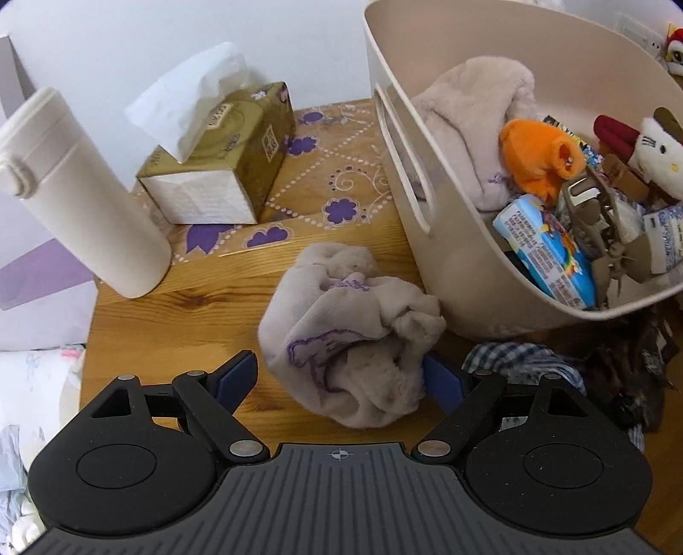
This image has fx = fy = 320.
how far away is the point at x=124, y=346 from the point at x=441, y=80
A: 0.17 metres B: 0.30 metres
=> B
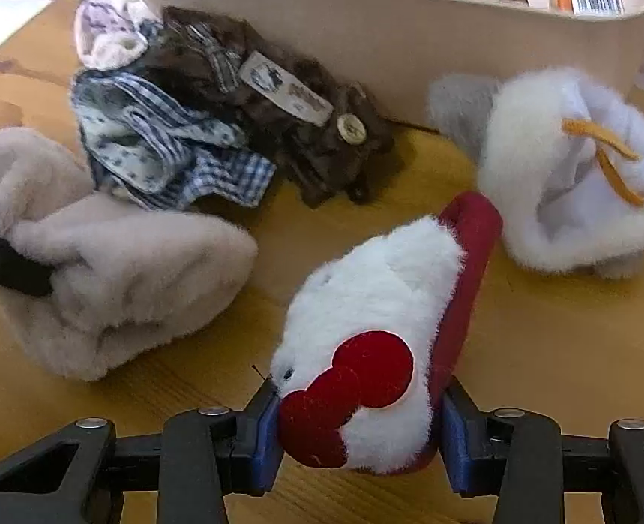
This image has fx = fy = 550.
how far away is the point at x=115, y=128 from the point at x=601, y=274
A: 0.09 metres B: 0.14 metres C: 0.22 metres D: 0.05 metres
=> C
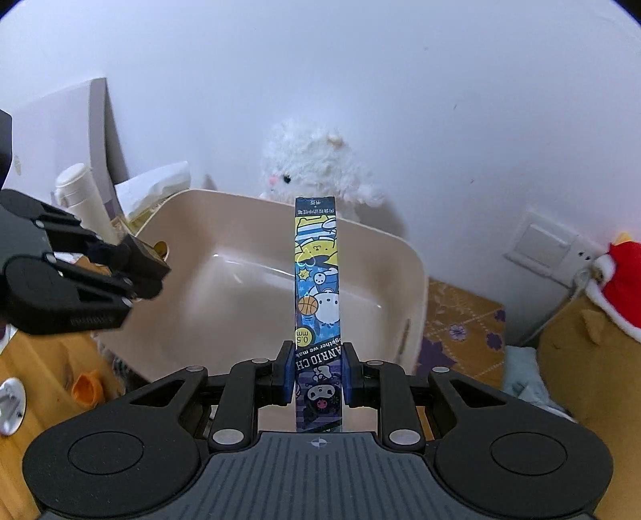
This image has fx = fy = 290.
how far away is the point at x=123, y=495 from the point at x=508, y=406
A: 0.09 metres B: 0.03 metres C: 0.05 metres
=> A
